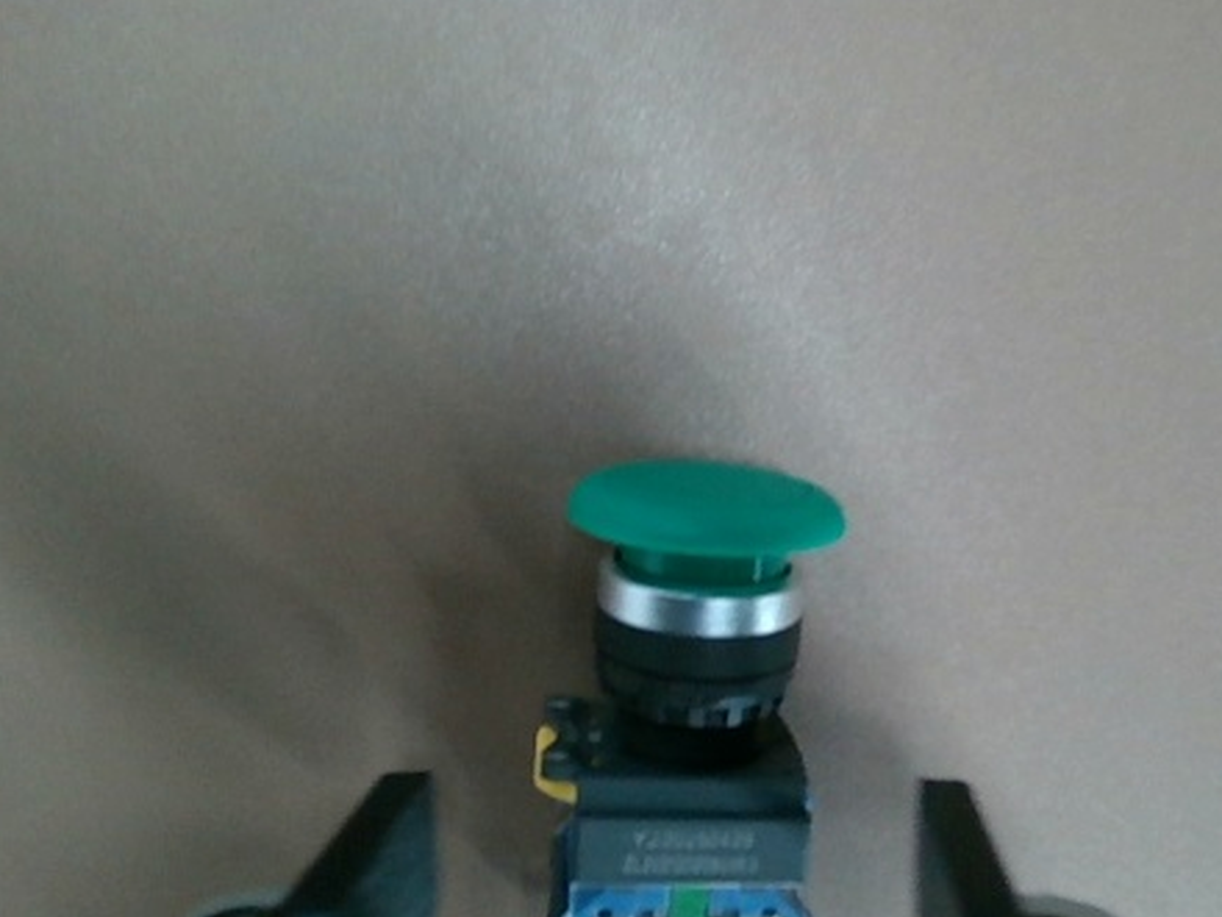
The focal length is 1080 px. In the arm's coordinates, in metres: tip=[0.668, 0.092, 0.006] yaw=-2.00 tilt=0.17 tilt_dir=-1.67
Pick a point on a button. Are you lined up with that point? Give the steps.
Button: pixel (687, 740)
Spot straight below the gripper: (683, 826)
Error right in the picture ≈ -0.001 m
Error up in the picture ≈ 0.019 m
Picture right, in the arm's axes = (cos(yaw), sin(yaw)) = (cos(-2.00), sin(-2.00)) = (-0.416, -0.909)
Picture up, in the arm's axes = (-sin(yaw), cos(yaw)) = (0.909, -0.416)
Move = error right × picture right + error up × picture up = -0.001 × (-0.416, -0.909) + 0.019 × (0.909, -0.416) = (0.018, -0.007) m
Goal = tip + move = (0.668, 0.092) + (0.018, -0.007) = (0.686, 0.085) m
Length of the move = √(0.018² + (-0.007)²) = 0.019 m
Lined up (within 0.02 m)? 0.019 < 0.02, so yes
